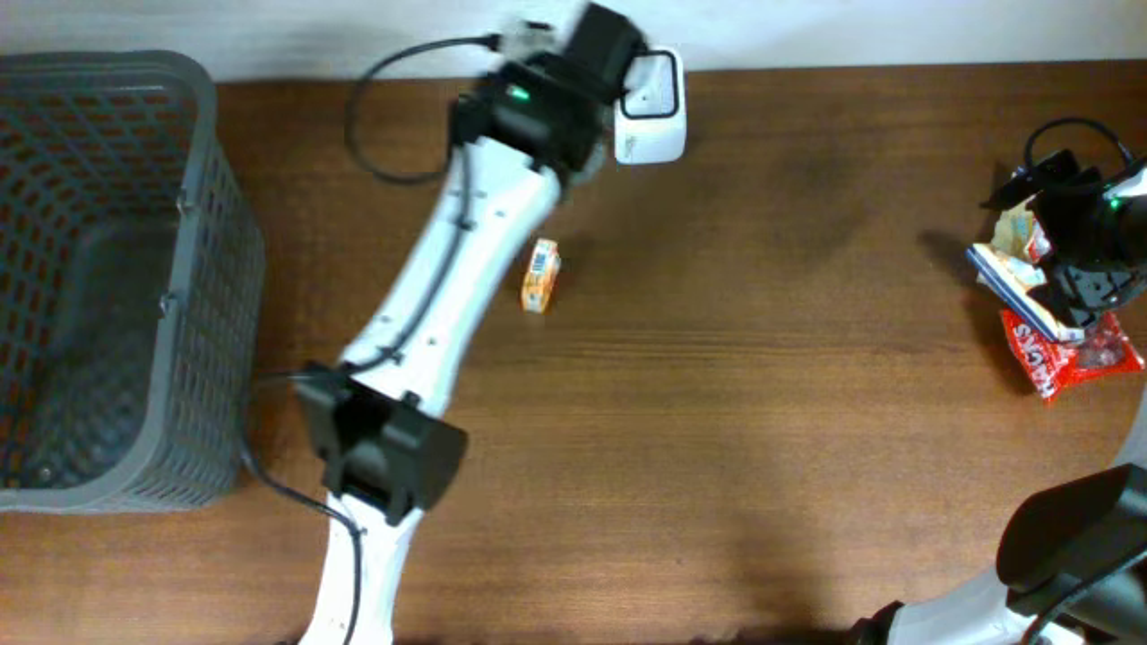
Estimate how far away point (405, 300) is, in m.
0.515
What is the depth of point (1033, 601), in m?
0.485
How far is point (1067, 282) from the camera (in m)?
0.668
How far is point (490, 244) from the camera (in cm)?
51.8
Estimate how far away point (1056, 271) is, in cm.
67.2
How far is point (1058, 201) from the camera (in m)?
0.656
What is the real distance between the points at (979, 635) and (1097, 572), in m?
0.137
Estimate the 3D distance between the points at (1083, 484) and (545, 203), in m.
0.358
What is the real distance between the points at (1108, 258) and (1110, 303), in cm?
8.6
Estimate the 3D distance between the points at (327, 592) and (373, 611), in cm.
3.9
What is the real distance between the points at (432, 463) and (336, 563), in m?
0.162
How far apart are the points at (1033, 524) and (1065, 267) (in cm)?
26.6
